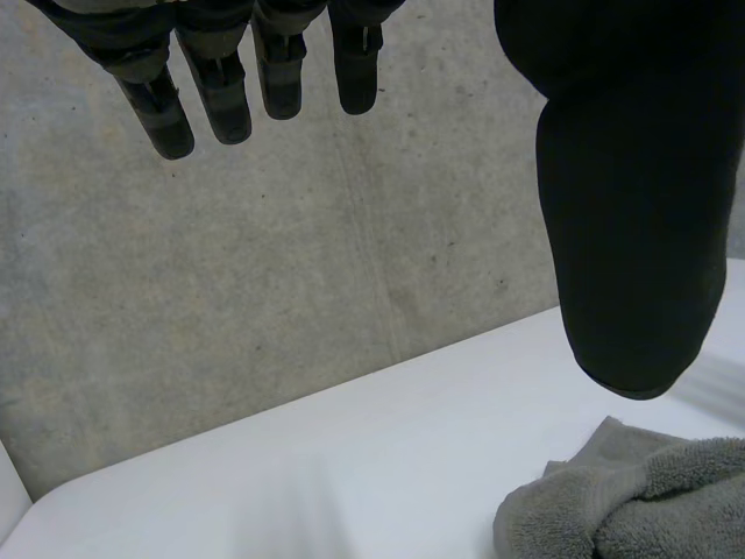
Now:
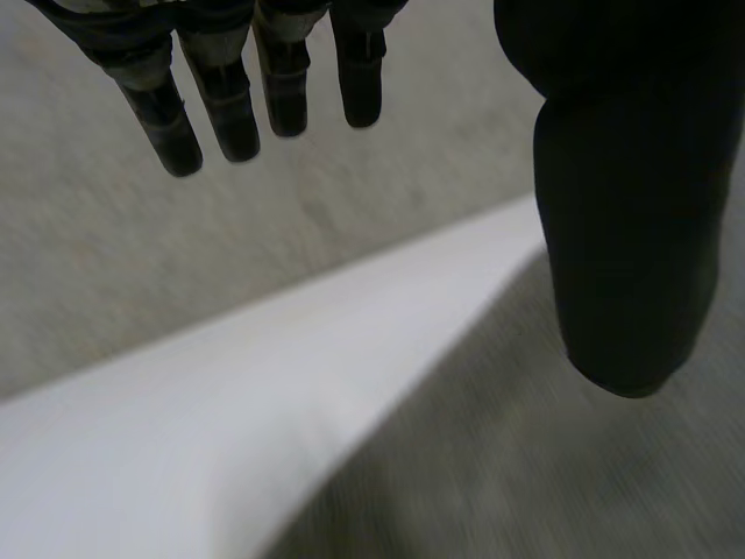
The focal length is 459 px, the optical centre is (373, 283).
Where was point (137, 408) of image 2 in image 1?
[225, 496]
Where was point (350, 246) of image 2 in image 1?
[433, 332]
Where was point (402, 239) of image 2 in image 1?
[484, 326]
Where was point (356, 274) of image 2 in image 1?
[438, 362]
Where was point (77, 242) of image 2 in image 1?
[180, 323]
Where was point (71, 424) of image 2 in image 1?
[163, 505]
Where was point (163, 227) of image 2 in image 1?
[257, 310]
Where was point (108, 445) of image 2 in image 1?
[198, 536]
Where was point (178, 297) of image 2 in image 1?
[265, 376]
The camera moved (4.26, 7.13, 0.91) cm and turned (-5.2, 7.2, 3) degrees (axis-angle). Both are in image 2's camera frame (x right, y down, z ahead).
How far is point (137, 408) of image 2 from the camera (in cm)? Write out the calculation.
Match in image 1: (225, 496)
Lens distortion: small
Without the rotation = (225, 496) rotated by (5.2, -7.2, -3) degrees = (176, 465)
Disparity in y = 465 - 408 = 57 px
Pixels from centre = 465 - 283 = 182 px
Depth = (focal length * move down - pixels from centre * move ahead) / disparity = (459 * 7.13 - 182 * 0.91) / 57 = (3272.67 - 165.62) / 57 = 3107.05 / 57 = 54.5 cm
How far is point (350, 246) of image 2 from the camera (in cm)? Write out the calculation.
Match in image 1: (433, 332)
Lens distortion: small
Without the rotation = (433, 332) rotated by (5.2, -7.2, -3) degrees = (376, 288)
Disparity in y = 288 - 246 = 42 px
Pixels from centre = 288 - 283 = 5 px
Depth = (focal length * move down - pixels from centre * move ahead) / disparity = (459 * 7.13 - 5 * 0.91) / 42 = (3272.67 - 4.55) / 42 = 3268.12 / 42 = 77.8 cm
